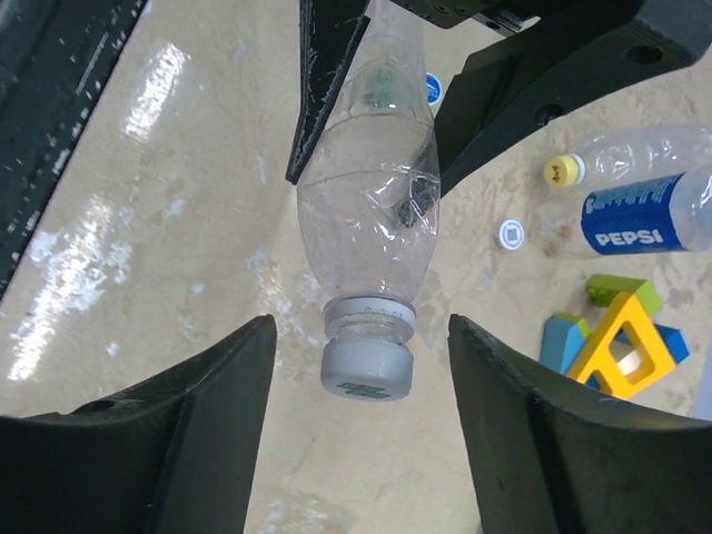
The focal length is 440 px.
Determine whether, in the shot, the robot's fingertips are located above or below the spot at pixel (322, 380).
Above.
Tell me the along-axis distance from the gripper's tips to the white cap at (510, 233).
213 mm.
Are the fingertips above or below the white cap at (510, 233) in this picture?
Below.
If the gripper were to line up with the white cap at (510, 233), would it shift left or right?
Right.
